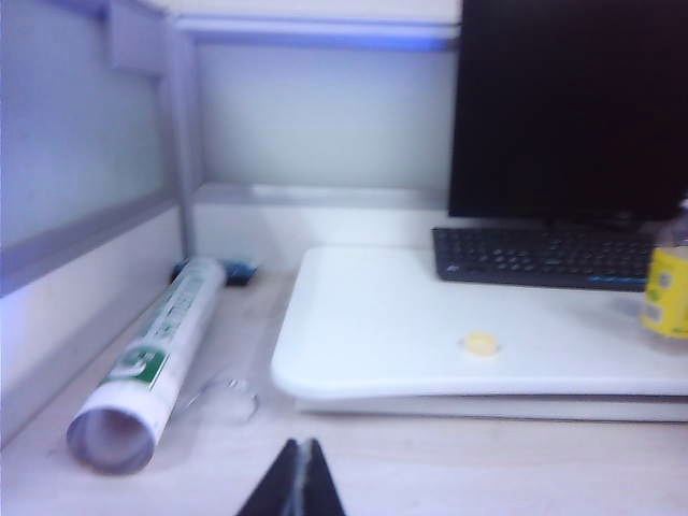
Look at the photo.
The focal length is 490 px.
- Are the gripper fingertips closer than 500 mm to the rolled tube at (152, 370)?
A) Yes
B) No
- A)
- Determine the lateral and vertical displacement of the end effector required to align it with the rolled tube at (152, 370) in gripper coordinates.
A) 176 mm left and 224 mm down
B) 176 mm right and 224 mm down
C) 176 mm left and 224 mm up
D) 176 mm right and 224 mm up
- A)
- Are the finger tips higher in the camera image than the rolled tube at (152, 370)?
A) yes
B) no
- B)
